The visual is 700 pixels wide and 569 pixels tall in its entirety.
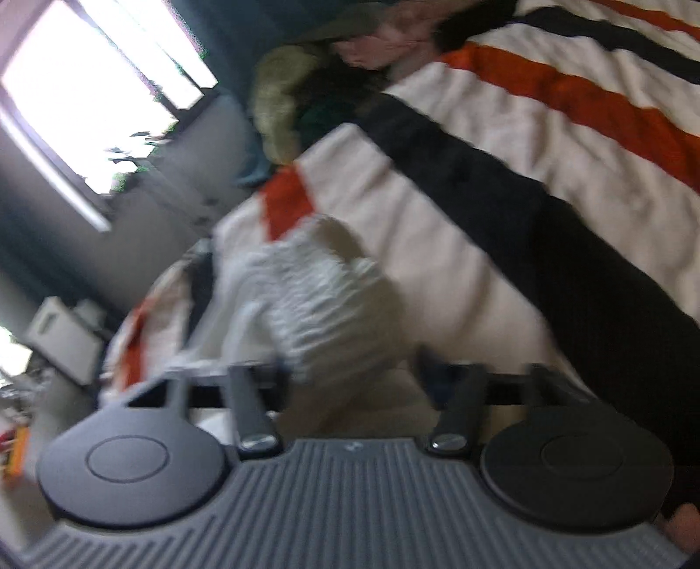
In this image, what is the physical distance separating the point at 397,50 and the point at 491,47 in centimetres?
66.2

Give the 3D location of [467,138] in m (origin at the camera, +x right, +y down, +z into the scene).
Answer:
(0.134, -0.162, 0.355)

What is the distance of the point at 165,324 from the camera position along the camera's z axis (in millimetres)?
522

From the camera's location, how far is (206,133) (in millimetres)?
1382

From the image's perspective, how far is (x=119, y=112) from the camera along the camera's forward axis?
4.124 ft

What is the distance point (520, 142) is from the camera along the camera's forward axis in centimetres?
29.4

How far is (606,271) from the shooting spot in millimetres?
167

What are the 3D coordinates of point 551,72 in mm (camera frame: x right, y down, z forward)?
(266, -275, 322)

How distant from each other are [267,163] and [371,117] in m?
0.92

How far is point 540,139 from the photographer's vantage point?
0.911ft

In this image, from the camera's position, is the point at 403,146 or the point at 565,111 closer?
the point at 565,111

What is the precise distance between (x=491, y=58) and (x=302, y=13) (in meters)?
1.23

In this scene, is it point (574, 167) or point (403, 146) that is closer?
point (574, 167)

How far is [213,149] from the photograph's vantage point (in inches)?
55.95

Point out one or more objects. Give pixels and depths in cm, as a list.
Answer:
- striped blanket [460, 262]: 25.1 cm

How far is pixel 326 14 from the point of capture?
1.18 m

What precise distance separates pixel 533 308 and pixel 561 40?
18.73 inches
